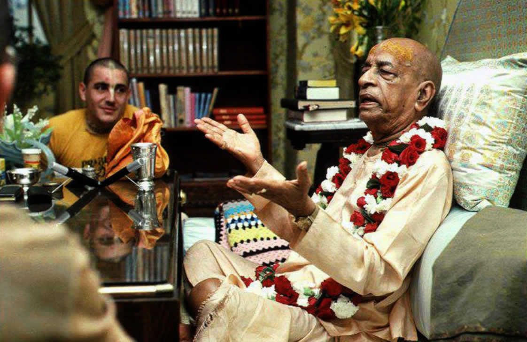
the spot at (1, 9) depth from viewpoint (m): 1.33
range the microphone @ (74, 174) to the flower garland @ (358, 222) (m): 0.97
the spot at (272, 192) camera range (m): 2.24
